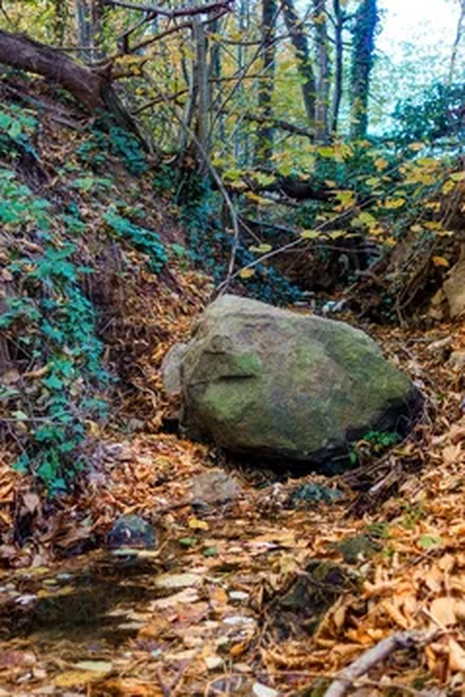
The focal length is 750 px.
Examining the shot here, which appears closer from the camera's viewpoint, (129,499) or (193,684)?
(193,684)

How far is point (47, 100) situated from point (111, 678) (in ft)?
20.5

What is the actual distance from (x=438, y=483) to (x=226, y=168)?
5129 millimetres

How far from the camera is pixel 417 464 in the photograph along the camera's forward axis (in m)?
3.92

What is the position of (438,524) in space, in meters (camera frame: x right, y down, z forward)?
(0.76, 0.64, 2.75)

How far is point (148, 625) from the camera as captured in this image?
8.66 feet

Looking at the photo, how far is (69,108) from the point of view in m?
7.40

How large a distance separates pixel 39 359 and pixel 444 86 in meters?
7.58

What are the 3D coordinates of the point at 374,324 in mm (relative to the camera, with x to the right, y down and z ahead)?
(1370, -238, 7139)

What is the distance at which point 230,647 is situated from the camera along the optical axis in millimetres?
2425

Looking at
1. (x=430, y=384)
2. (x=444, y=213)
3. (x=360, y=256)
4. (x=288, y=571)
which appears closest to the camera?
(x=288, y=571)

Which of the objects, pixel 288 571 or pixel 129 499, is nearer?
pixel 288 571

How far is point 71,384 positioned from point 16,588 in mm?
1344

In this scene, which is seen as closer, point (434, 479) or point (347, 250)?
point (434, 479)

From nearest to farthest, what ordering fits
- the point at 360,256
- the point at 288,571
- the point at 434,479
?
1. the point at 288,571
2. the point at 434,479
3. the point at 360,256

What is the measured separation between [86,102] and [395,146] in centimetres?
387

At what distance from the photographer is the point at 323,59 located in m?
11.5

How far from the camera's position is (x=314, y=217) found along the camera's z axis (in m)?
8.76

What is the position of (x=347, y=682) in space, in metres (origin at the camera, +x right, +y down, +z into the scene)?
(0.28, 0.81, 1.85)

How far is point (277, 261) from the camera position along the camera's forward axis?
8.58 metres

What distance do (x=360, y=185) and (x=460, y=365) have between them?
4.12 metres

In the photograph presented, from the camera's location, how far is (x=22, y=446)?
3.61 metres

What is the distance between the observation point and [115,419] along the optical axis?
4.81 meters
